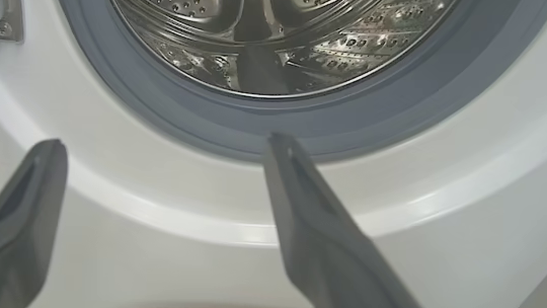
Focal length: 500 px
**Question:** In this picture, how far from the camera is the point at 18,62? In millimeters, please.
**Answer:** 309 mm

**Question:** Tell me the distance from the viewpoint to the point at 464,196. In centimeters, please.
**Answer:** 45.1 cm

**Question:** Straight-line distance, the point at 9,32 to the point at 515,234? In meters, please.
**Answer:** 0.441 m

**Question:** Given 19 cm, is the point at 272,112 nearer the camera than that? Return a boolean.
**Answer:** False

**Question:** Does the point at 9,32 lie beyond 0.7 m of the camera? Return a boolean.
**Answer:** False

